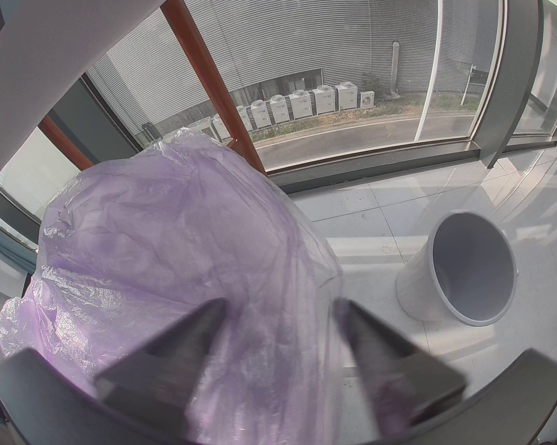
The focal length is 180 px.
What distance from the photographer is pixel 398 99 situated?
0.456 meters

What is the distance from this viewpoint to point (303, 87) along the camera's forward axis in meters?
0.423

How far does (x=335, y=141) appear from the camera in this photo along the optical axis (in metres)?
0.592

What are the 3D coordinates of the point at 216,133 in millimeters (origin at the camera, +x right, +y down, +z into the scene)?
(-195, -279, 516)

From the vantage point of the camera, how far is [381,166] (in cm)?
60.2

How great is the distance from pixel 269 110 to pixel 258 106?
0.116ft

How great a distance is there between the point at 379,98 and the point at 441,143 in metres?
0.404

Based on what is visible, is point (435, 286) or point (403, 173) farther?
point (403, 173)

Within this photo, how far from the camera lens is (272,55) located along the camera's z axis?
0.342 meters

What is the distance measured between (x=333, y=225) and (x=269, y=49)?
0.535 meters

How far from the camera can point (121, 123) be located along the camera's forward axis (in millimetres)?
404

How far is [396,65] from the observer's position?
360 mm

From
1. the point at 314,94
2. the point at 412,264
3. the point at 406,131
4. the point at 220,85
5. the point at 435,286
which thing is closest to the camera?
the point at 220,85

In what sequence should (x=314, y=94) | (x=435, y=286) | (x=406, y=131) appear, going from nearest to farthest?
(x=435, y=286), (x=314, y=94), (x=406, y=131)

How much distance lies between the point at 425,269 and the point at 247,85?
57.6 centimetres

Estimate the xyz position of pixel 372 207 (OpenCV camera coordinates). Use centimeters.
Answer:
(31.8, -4.8, 58.0)

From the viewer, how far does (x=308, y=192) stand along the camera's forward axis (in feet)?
2.183

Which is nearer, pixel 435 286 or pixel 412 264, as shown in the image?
pixel 435 286

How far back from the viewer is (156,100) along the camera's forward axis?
0.382 m

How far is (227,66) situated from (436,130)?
2.651 ft

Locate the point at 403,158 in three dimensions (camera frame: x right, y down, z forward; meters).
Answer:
(0.476, -0.235, 0.589)

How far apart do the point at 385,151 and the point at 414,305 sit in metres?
0.552
